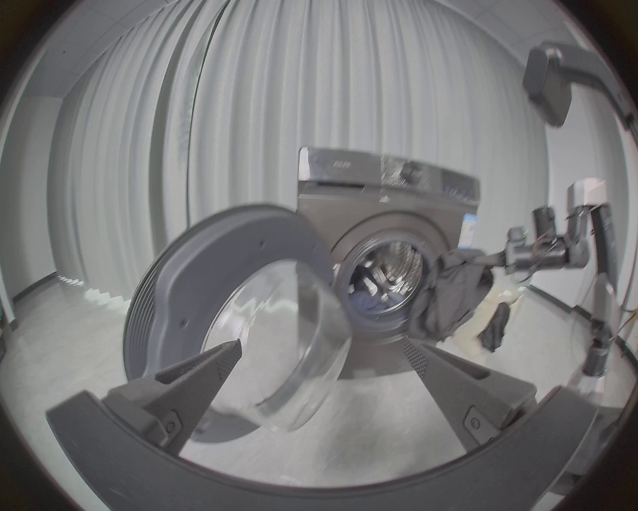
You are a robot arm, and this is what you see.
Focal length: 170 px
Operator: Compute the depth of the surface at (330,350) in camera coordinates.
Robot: 14.2 in.
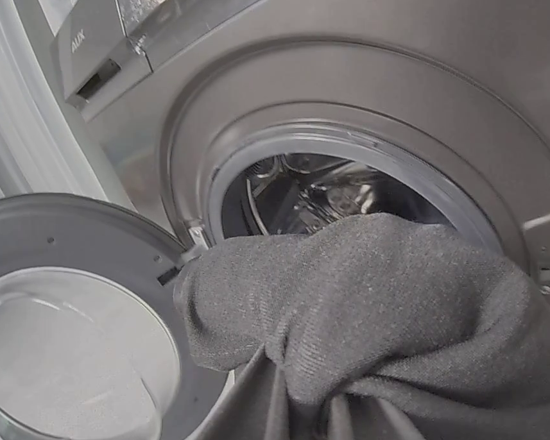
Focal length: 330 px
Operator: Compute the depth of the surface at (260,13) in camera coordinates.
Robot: 7.7 in.
